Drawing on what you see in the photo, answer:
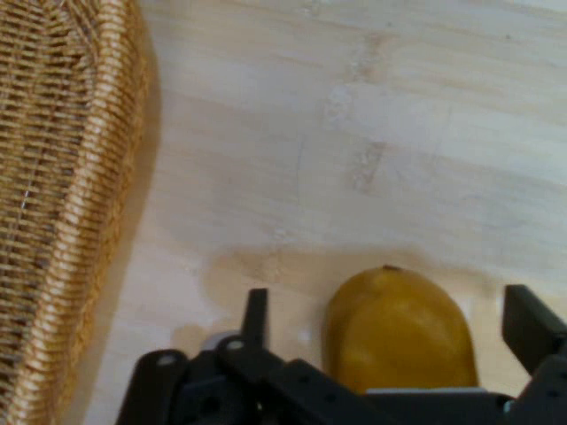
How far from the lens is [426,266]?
0.741 ft

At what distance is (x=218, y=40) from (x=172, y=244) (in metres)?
0.10

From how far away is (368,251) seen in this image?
0.23 meters

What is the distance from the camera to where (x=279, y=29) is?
0.25 meters

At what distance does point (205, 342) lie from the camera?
9.26 inches

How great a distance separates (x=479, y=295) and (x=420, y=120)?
7.8 cm

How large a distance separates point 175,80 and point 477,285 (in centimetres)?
16.4

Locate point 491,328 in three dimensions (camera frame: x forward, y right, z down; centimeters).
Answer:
(21.9, 8.4, 4.7)

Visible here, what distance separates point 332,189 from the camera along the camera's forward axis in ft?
0.77

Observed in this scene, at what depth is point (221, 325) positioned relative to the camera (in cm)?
23.6

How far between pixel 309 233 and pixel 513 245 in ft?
0.28

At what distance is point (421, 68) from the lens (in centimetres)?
23.8

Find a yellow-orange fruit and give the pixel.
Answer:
(399,329)

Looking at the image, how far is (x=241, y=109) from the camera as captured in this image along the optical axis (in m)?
0.25

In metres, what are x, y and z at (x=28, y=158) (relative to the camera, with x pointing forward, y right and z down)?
(0.254, -0.120, -0.025)
